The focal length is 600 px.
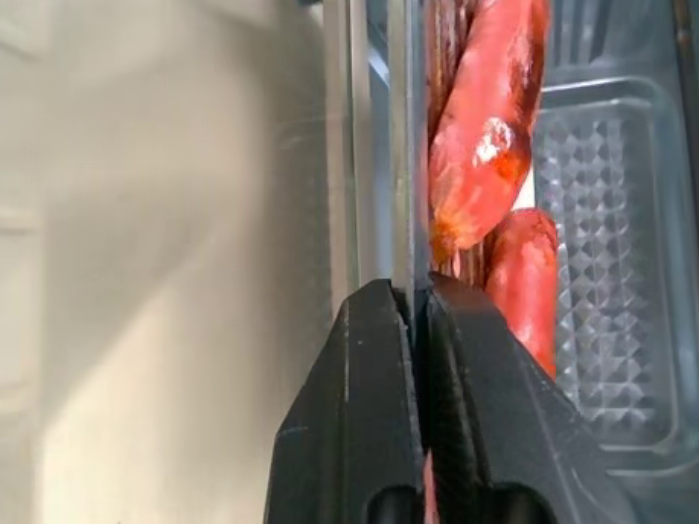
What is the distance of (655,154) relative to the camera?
0.280 metres

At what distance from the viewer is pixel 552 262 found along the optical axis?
146mm

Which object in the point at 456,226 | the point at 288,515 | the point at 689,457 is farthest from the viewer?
the point at 689,457

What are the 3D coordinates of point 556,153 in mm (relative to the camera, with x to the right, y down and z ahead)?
(100, -52, 286)

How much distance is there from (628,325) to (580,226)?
5.4 centimetres

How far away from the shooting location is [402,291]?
0.089m

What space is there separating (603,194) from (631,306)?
0.187ft

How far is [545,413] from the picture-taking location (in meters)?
0.062

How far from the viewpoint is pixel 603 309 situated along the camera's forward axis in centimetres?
29.9

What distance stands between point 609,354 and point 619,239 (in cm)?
5.6

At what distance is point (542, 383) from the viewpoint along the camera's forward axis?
66 millimetres

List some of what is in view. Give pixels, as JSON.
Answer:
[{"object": "sausage tray", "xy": [402, 63]}]

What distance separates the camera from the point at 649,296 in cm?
28.7

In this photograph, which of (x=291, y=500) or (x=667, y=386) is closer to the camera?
(x=291, y=500)

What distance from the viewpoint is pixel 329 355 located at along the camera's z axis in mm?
75

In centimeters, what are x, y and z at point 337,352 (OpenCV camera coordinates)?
(-0.1, 1.1, 7.4)

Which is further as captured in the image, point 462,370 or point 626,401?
point 626,401
